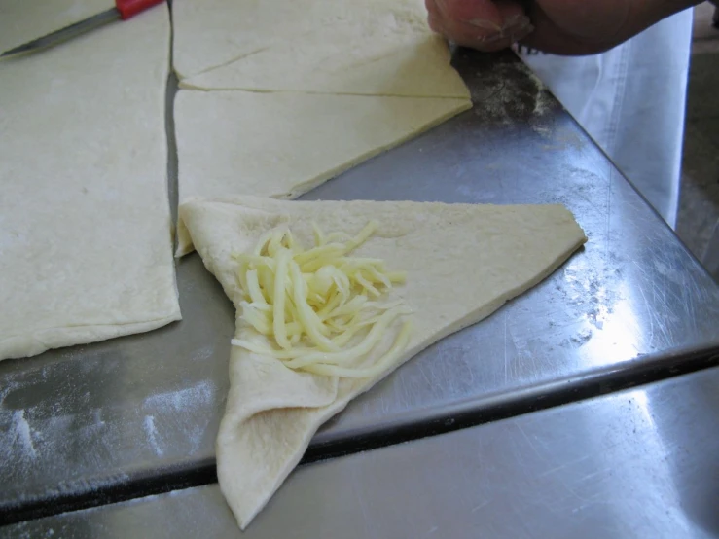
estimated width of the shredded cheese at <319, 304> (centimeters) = 7.7
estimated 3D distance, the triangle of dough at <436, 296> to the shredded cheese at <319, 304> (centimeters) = 5.0
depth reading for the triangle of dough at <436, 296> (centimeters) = 37.5
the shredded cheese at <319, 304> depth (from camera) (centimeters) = 36.2
